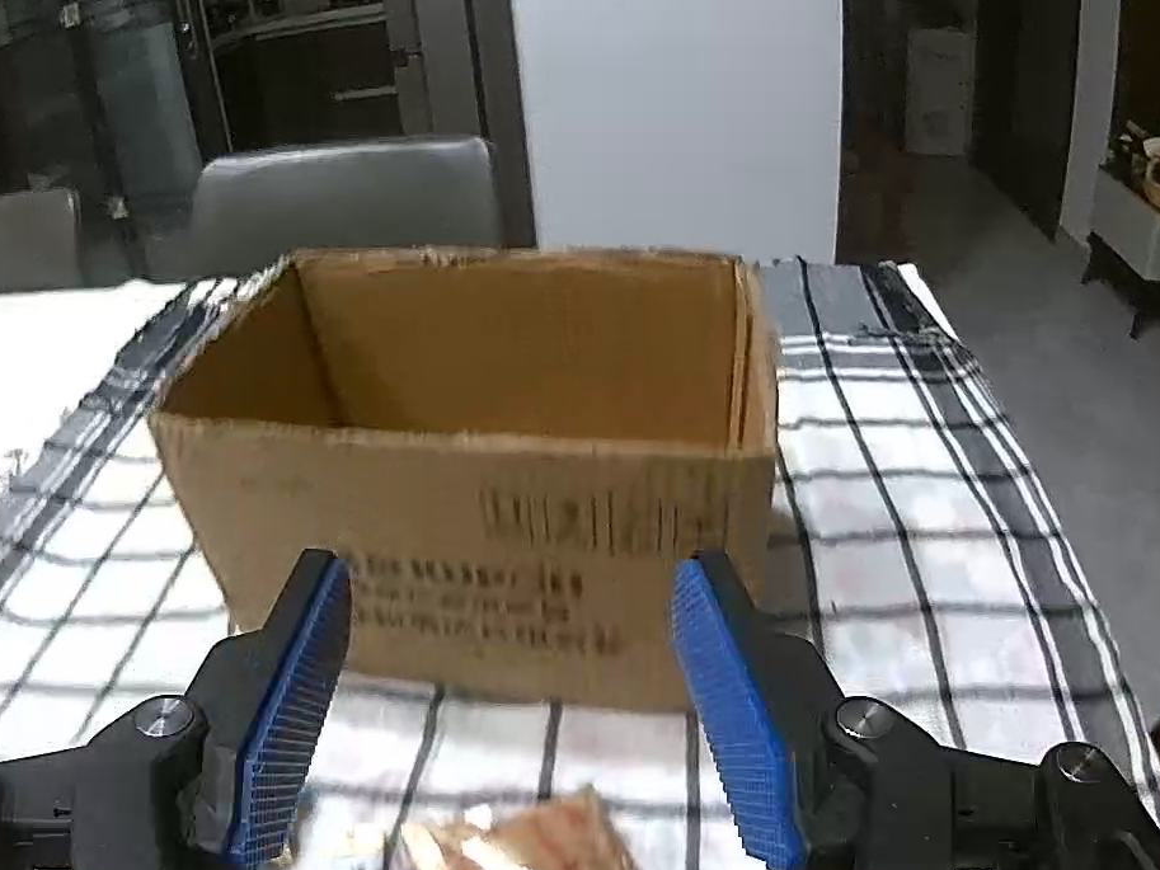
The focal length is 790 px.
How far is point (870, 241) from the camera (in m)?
2.335
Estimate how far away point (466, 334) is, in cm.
39.4
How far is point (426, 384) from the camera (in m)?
0.417
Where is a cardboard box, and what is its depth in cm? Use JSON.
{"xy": [384, 454], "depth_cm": 25.3}
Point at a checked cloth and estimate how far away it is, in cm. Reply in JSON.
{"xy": [920, 556], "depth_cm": 36.2}
